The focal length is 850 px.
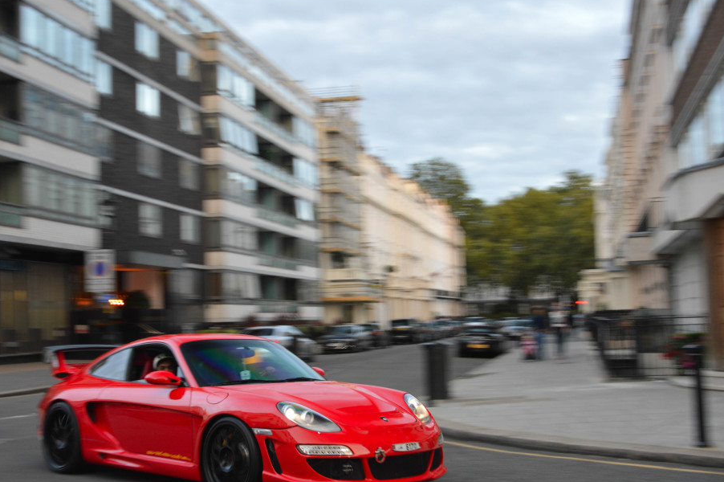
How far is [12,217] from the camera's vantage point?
29.4 m

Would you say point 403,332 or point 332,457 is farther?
point 403,332

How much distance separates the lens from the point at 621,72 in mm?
50128

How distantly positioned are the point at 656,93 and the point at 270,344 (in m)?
26.0

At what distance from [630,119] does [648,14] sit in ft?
39.4

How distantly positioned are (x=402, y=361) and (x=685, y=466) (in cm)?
2183

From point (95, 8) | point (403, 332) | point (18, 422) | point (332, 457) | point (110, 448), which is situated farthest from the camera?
point (403, 332)

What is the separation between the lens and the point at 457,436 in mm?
10791

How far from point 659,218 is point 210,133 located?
94.8 feet

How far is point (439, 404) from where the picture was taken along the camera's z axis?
14.4m

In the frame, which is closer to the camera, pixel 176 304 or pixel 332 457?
pixel 332 457

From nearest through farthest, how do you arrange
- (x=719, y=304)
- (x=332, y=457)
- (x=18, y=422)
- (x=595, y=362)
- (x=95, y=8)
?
(x=332, y=457)
(x=18, y=422)
(x=719, y=304)
(x=595, y=362)
(x=95, y=8)

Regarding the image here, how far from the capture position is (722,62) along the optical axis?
16635 mm

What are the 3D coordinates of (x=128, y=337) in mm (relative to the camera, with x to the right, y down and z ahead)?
(-8276, 3440, 30258)

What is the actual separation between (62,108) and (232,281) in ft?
62.9

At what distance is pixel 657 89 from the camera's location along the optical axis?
29917 millimetres

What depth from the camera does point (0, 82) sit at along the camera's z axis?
3061 centimetres

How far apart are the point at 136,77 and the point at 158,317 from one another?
41.7 feet

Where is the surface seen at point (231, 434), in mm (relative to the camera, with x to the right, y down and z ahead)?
(-993, 1471, 6450)

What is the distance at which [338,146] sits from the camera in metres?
71.6

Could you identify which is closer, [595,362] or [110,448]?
[110,448]

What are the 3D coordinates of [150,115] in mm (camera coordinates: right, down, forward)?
(-10458, -6193, 42658)

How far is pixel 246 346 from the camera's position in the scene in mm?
7651
